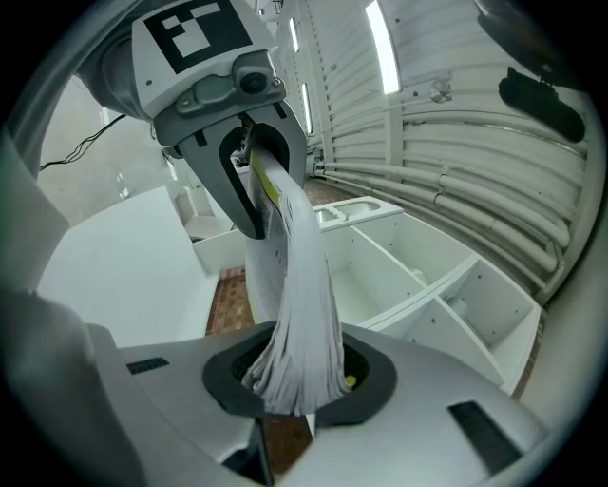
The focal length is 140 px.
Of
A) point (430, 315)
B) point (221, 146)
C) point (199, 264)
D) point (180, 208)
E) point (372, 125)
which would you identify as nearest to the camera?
point (221, 146)

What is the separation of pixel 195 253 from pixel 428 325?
110.5 centimetres

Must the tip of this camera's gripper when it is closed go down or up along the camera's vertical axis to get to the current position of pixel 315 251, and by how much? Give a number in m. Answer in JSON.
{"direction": "up", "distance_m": 0.050}

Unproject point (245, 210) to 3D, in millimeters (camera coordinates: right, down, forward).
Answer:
(-46, -28, 106)

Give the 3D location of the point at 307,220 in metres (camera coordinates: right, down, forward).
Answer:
(0.002, -0.016, 0.087)

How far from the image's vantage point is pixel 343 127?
230.4 cm

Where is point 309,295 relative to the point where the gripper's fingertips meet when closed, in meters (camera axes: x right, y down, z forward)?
(0.009, -0.030, -0.040)

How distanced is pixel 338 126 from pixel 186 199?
119.12 inches

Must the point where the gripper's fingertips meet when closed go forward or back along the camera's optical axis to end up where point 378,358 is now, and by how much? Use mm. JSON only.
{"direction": "back", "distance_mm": 54}

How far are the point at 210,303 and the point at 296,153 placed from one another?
830 millimetres

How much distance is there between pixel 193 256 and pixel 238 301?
393 mm

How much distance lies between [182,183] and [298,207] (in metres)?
1.68

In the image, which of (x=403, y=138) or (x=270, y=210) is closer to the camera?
(x=270, y=210)

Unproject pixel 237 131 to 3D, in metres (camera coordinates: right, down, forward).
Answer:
(-0.052, -0.089, 0.088)

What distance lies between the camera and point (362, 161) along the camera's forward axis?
7.148 feet

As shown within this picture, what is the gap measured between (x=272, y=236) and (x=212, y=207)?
4.770ft

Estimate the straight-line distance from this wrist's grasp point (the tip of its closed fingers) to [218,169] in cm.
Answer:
12.3

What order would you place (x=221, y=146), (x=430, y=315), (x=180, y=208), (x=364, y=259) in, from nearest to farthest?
(x=221, y=146) → (x=430, y=315) → (x=364, y=259) → (x=180, y=208)

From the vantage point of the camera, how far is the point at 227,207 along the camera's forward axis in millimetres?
101

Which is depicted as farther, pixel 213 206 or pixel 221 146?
pixel 213 206

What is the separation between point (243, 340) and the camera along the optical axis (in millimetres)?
67

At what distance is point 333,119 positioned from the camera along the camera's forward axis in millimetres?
2493

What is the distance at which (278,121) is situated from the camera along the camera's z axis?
9.2 cm

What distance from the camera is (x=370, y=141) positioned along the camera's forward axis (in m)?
1.80

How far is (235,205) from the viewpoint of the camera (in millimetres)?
102

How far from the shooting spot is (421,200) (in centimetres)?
112.9

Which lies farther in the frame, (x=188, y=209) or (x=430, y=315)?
(x=188, y=209)
